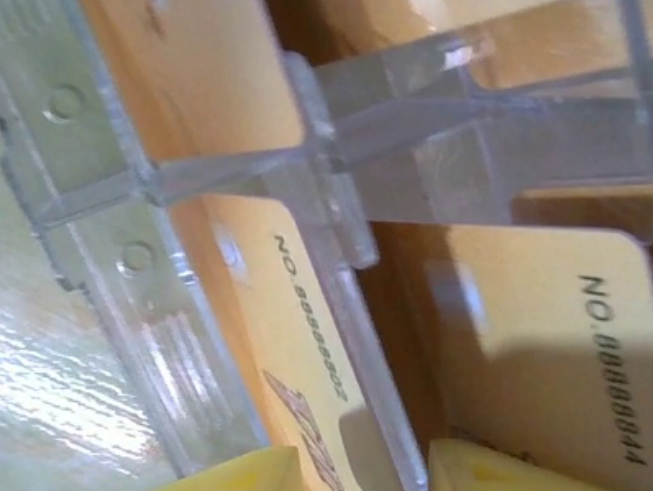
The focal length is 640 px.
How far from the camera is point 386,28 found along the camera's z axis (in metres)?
0.071

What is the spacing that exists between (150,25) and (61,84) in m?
0.053

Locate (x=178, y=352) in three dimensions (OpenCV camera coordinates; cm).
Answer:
(-3.5, 2.5, 15.5)

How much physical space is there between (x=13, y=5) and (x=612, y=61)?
0.389 ft

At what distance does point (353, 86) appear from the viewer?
7.7cm

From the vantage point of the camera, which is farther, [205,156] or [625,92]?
[205,156]

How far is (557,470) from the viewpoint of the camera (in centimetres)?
8.5

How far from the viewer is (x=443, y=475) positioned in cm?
8.0

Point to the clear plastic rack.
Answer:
(512,122)

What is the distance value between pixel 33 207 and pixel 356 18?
3.85 inches

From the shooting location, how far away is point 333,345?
0.087 meters

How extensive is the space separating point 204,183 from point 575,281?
0.055m

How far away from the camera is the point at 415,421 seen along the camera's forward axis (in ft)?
0.322

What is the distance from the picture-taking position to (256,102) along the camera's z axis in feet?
0.257

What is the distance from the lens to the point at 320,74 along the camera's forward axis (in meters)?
0.079

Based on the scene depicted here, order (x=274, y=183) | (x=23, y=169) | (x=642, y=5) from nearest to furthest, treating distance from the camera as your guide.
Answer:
(x=642, y=5) → (x=274, y=183) → (x=23, y=169)

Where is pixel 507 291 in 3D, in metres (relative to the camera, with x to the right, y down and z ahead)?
(0.022, 0.005, 0.076)

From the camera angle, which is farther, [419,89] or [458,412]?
[458,412]
